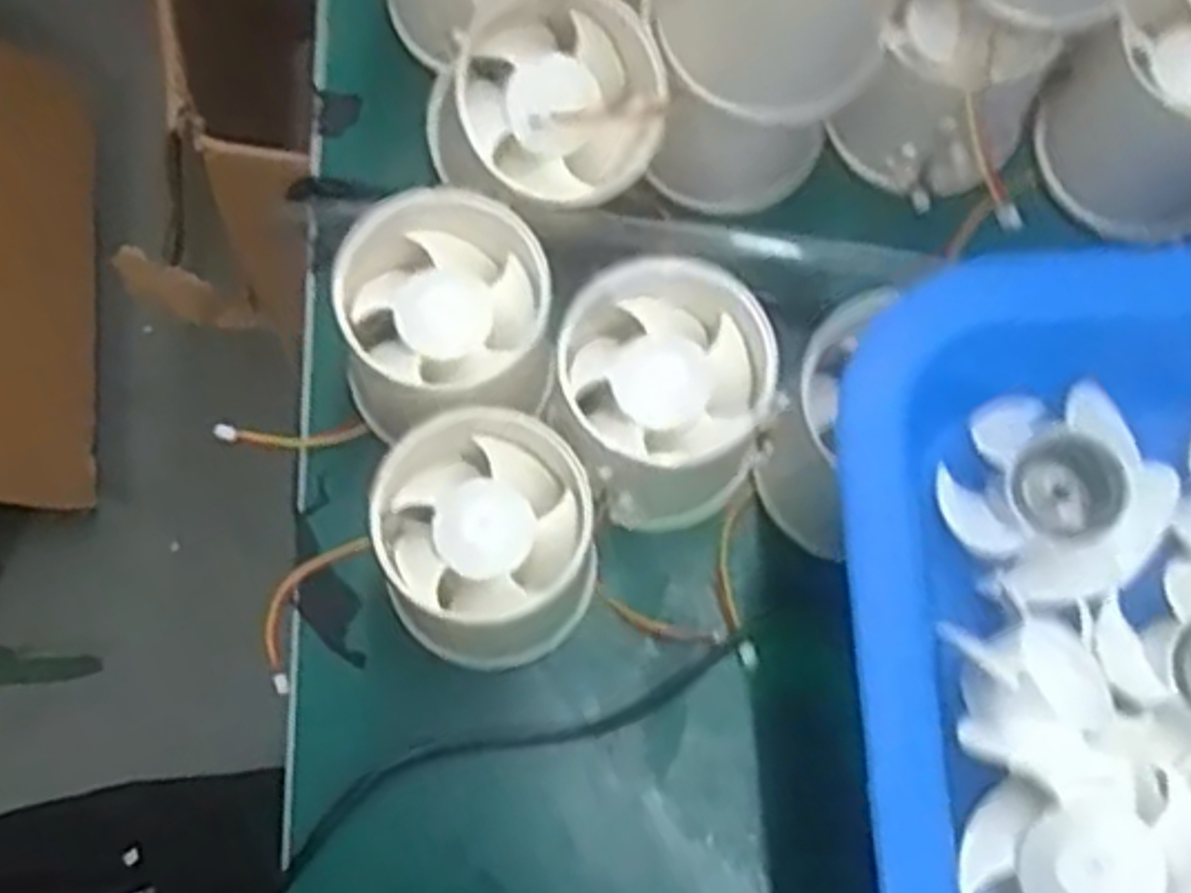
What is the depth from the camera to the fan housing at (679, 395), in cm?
33.4
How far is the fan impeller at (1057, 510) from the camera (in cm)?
27.3
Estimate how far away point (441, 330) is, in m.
0.31
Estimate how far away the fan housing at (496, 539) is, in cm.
32.9
